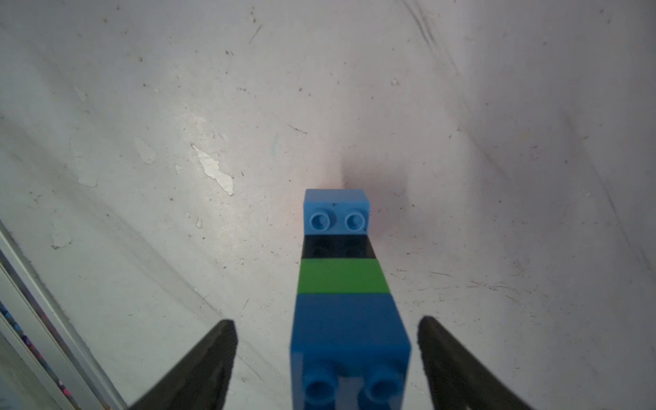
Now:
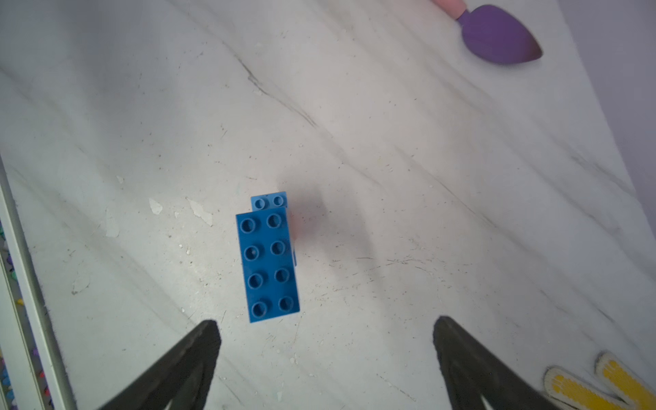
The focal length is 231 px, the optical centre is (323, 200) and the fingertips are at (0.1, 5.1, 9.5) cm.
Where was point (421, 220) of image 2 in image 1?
[545, 241]
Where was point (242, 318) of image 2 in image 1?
[268, 310]
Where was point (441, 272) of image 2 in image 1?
[536, 307]
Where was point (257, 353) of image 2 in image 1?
[282, 344]
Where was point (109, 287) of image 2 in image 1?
[98, 248]
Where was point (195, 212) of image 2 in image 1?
[207, 171]
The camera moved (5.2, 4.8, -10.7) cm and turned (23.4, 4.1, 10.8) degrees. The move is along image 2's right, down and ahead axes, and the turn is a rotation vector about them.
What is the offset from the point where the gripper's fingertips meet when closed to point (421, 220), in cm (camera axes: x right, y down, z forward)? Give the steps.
In image 1: (545, 241)
Lens distortion: small
With the camera's turn undone = (545, 241) rotated by (-23.4, -4.1, -10.8) degrees = (553, 297)
Shift in x = 553 - 421 = 132 px
Pixels from centre = 553 - 323 = 230 px
Depth = (focal length * move right - pixels from centre * move ahead) / shift = (231 * 5.2 - 230 * (-10.7)) / 132 = (1201.2 - (-2461)) / 132 = 3662.2 / 132 = 27.7 cm
Right of the camera ≈ 11.8 cm
Down from the camera ≈ 2.2 cm
From the fingertips = (right, down, depth) - fingertips = (11.8, 2.2, 27.7) - (0.1, 5.1, 9.5) = (11.7, -2.9, 18.2) cm
Between the fingers? no
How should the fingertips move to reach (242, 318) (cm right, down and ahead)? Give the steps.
In image 1: (268, 310)
Lens distortion: small
With the camera's turn undone = (268, 310) rotated by (-23.4, -4.1, -10.8) degrees = (267, 485)
Shift in y = 485 - 318 = 167 px
Pixels from centre = 485 - 200 = 285 px
Depth = (focal length * move down - pixels from centre * move ahead) / shift = (231 * 4.8 - 285 * (-10.7)) / 167 = (1108.8 - (-3049.5)) / 167 = 4158.3 / 167 = 24.9 cm
Right of the camera ≈ -8.8 cm
Down from the camera ≈ 11.9 cm
From the fingertips = (right, down, depth) - fingertips = (-8.8, 11.9, 24.9) - (0.1, 5.1, 9.5) = (-8.9, 6.8, 15.4) cm
Between the fingers? no
